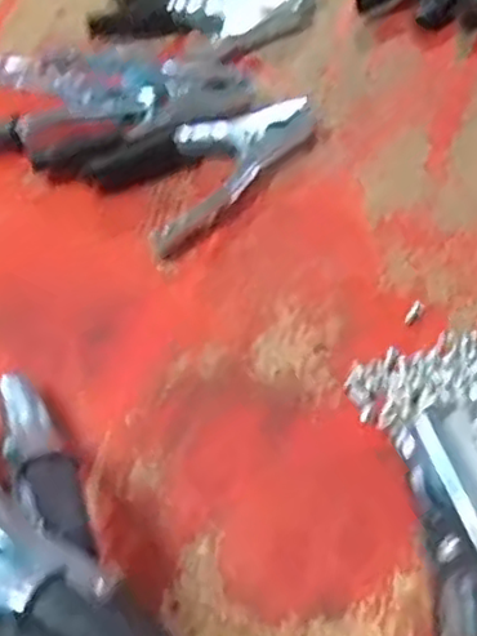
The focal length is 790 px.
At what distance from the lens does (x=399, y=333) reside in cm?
43.4

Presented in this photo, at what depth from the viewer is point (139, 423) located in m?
0.422

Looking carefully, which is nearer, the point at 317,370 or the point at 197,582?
the point at 197,582

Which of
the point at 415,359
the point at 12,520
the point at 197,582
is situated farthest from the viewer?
the point at 415,359

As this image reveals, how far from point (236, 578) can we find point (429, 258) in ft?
0.708

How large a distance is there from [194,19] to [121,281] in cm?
21.2

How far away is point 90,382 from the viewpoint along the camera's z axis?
439 mm

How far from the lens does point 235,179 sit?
476mm

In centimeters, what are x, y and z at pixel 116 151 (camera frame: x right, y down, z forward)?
(-7.7, -10.5, 51.0)

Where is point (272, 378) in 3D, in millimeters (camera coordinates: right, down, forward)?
(19, 33, 429)

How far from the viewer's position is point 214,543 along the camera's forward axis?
14.95 inches

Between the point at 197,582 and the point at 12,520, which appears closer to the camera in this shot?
the point at 12,520

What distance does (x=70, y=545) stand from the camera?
0.981 feet

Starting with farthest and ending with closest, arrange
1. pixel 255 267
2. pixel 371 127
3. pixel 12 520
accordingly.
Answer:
pixel 371 127 → pixel 255 267 → pixel 12 520

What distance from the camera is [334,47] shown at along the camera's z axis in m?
0.574

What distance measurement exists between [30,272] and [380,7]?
312 mm

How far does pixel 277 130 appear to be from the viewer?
50.9 centimetres

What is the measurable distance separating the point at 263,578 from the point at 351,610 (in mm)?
44

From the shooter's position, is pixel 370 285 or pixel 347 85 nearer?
pixel 370 285

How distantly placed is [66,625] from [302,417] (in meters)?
0.190

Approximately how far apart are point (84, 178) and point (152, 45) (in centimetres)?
12.8

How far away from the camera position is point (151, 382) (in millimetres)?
436

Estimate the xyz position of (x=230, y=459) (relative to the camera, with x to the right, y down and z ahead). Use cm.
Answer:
(-0.4, 7.4, 40.8)
